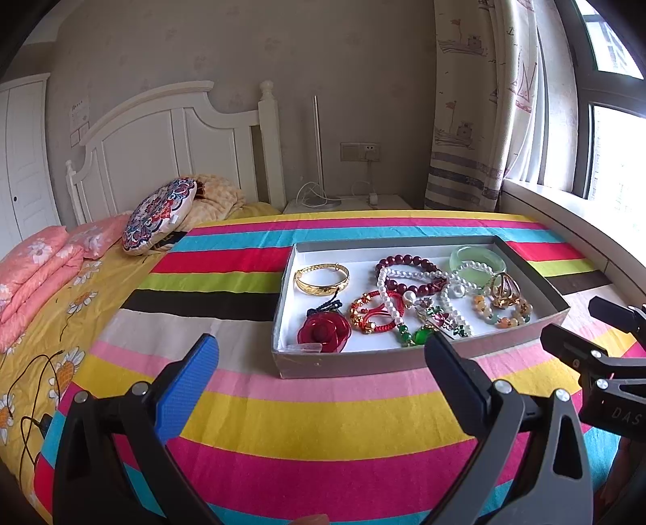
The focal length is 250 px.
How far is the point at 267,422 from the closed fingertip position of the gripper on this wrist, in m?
0.084

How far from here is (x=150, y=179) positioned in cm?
101.9

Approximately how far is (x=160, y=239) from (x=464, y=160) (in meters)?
1.075

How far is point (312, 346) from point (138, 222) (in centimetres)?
88.3

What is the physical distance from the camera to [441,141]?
2.394 feet

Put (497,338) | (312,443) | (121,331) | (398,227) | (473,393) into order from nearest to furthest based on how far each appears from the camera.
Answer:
1. (473,393)
2. (312,443)
3. (497,338)
4. (121,331)
5. (398,227)

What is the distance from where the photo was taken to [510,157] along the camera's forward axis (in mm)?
503

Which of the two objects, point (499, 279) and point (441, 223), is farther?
point (441, 223)

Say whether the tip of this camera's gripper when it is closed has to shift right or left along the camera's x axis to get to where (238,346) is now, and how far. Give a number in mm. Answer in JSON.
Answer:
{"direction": "left", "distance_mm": 75}

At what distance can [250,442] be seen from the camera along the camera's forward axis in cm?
13.1

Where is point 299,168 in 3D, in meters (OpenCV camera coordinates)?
(-0.102, -0.435, 1.056)

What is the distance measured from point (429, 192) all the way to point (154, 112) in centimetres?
131.2

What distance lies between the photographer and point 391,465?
0.112 metres

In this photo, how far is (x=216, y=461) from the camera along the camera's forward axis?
11.5 centimetres

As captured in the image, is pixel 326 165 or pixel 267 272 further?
pixel 326 165

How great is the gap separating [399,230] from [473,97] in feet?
2.164

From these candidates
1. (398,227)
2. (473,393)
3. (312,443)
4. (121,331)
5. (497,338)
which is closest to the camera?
(473,393)

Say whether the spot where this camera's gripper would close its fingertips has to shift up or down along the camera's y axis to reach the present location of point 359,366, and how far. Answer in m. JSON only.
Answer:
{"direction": "down", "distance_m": 0.037}

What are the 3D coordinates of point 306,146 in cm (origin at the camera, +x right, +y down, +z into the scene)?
(-7.0, -52.4, 100.6)

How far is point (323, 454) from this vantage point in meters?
0.124

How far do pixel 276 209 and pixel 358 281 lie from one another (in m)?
0.848

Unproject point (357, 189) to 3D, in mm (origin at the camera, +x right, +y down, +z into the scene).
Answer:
(160, -350, 1102)

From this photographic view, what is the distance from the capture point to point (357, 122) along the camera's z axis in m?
0.948

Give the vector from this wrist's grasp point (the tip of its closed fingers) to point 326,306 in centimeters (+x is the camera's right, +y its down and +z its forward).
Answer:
(0.5, 0.4, 10.6)

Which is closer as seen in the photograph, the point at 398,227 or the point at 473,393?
the point at 473,393

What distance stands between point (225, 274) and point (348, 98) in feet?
3.159

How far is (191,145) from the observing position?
94.9 centimetres
